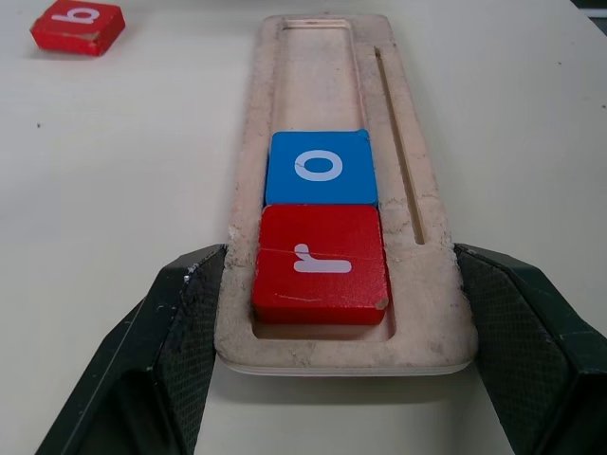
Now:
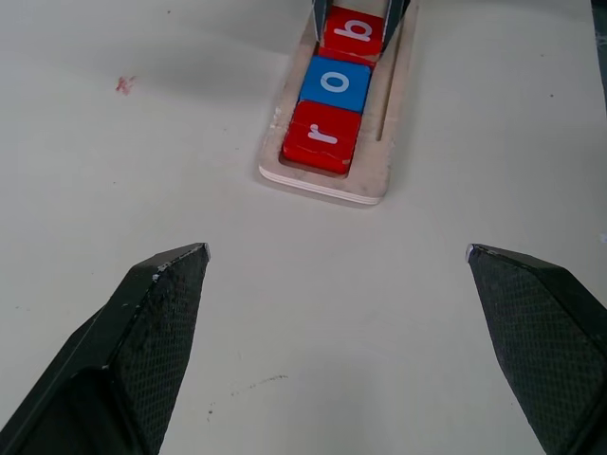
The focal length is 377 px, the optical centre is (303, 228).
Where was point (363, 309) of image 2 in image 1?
out of view
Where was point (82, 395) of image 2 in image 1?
on the gripper
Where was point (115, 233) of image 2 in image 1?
out of view
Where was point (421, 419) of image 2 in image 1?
out of view
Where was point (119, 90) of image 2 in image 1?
out of view
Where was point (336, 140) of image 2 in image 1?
[349, 265]
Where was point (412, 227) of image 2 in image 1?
hidden
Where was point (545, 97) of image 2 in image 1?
out of view
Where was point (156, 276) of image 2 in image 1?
on the gripper
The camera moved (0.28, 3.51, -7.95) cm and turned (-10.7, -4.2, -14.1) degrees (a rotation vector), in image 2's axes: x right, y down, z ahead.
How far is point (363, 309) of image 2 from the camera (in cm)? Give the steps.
Same point in image 1: out of view, so can't triangulate
Depth ≈ 14.6 cm
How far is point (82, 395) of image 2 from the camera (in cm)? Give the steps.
Same point in image 1: it moves with the camera, so can't triangulate
Depth ≈ 5.5 cm
